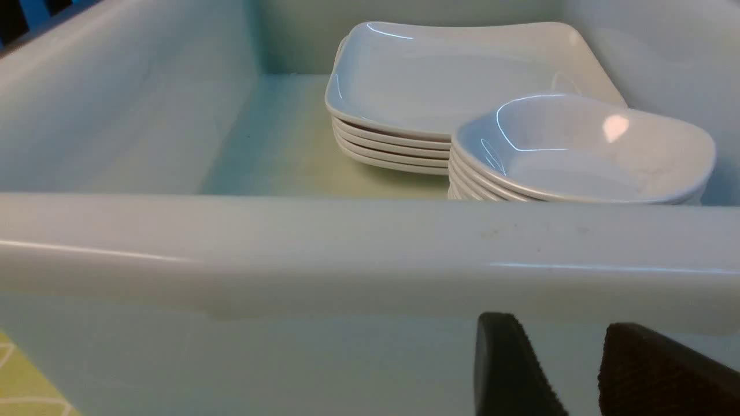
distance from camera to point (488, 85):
18 in
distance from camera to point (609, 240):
5 in
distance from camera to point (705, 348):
6 in
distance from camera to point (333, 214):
6 in
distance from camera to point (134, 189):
12 in
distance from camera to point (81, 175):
10 in
